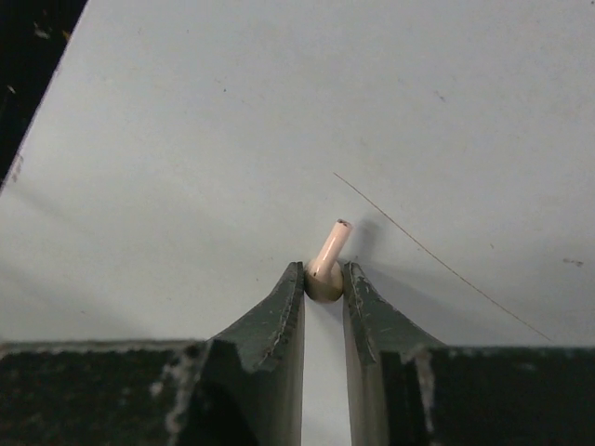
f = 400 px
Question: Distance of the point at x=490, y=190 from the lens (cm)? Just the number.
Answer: 13.3

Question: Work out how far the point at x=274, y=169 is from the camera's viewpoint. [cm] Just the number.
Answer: 14.0

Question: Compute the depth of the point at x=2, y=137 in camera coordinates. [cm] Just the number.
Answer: 15.2

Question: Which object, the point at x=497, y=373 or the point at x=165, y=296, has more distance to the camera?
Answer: point at x=165, y=296

